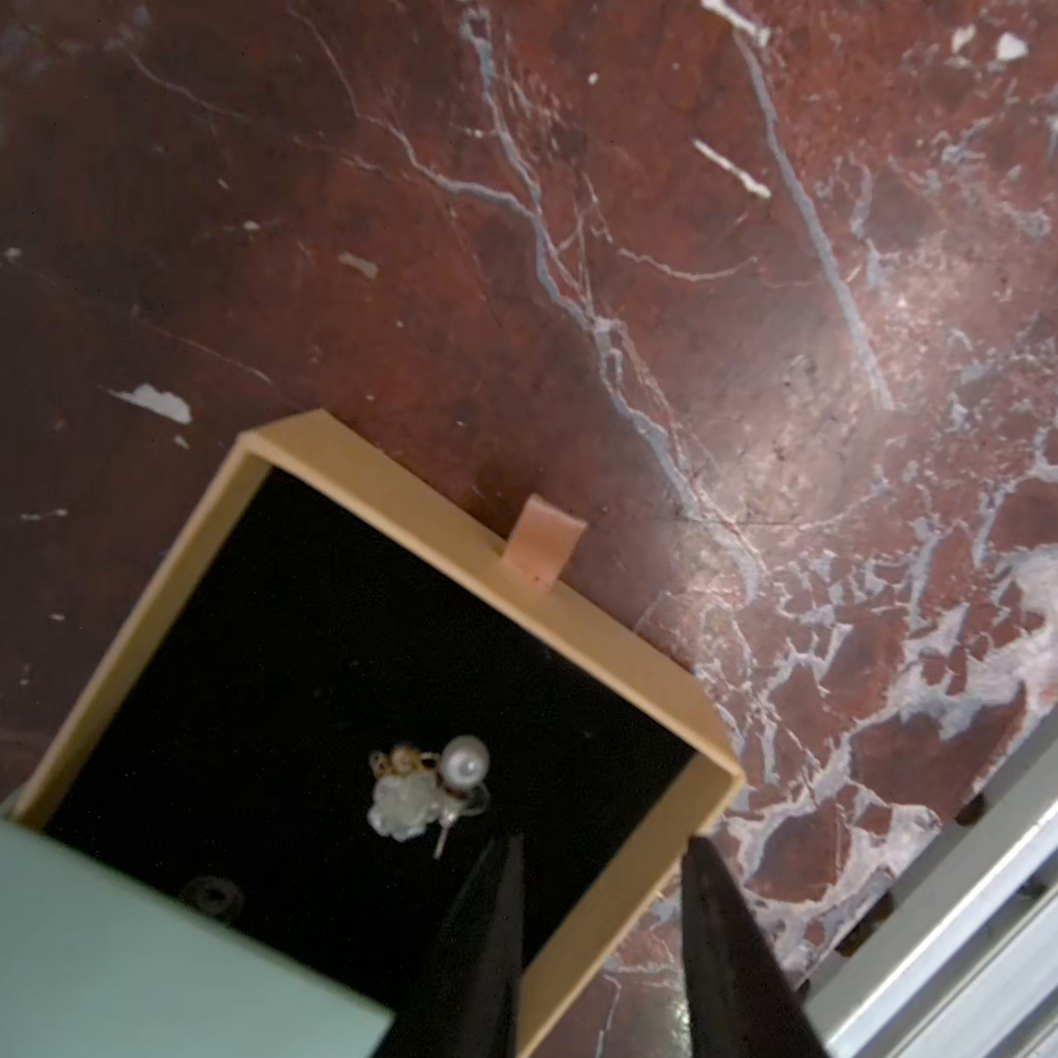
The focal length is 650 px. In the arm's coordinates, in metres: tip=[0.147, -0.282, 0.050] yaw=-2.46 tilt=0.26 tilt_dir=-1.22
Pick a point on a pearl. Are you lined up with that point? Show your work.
Pearl: at (467, 761)
Where the gripper would land: (591, 777)
Offset right in the picture ≈ -0.021 m
Offset up in the picture ≈ 0.008 m
Picture right, in the arm's axes = (cos(yaw), sin(yaw)) = (cos(-2.46), sin(-2.46)) = (-0.777, -0.630)
Picture up, in the arm's axes = (-sin(yaw), cos(yaw)) = (0.630, -0.777)
Move = offset right × picture right + offset up × picture up = -0.021 × (-0.777, -0.630) + 0.008 × (0.630, -0.777) = (0.021, 0.007) m
New position = tip + move = (0.147, -0.282) + (0.021, 0.007) = (0.168, -0.275) m
Distance to move = √(0.021² + 0.007²) = 0.022 m
Lined up (within 0.02 m)? 0.022 ≥ 0.02, so no
